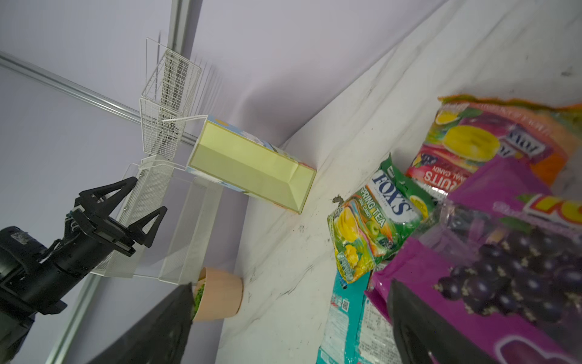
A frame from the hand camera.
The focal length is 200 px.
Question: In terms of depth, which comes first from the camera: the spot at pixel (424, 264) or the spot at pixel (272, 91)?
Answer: The spot at pixel (424, 264).

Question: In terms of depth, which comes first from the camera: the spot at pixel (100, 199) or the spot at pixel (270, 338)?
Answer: The spot at pixel (100, 199).

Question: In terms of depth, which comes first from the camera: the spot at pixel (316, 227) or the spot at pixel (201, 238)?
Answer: The spot at pixel (316, 227).

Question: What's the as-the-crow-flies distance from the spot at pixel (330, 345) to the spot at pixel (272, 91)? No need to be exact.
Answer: Roughly 22 inches.

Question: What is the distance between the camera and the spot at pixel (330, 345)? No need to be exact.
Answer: Roughly 11 inches.

